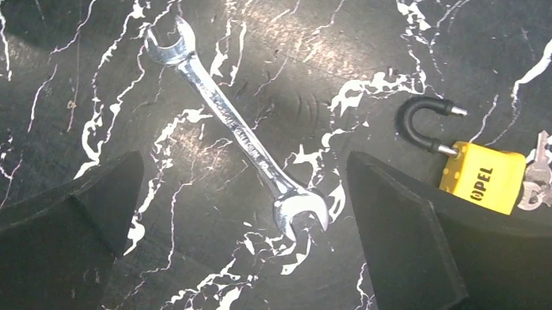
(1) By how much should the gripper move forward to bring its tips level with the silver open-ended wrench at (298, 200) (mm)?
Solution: To be level with the silver open-ended wrench at (298, 200), the gripper must still advance 34 mm.
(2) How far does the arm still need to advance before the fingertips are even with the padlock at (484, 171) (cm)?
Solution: Along where the gripper points, the separation between its tips and the padlock at (484, 171) is 3.0 cm.
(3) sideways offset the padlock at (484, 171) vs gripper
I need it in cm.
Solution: Measured left/right from the fingertips, the padlock at (484, 171) sits 15.3 cm right.
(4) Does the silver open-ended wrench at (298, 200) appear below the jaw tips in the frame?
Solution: Yes.
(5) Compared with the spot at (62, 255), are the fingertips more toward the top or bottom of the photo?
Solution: The fingertips are closer to the top edge than the spot at (62, 255).
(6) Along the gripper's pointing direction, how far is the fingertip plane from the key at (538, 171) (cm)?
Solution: The approach-axis offset between the TCP and the key at (538, 171) is 4.1 cm.
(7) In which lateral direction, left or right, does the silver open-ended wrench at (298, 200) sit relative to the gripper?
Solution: Horizontally, the silver open-ended wrench at (298, 200) is offset from the gripper to the right.
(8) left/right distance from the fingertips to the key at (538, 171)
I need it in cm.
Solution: The arm's lateral step to align the jaws with the key at (538, 171) is 20.5 cm right.
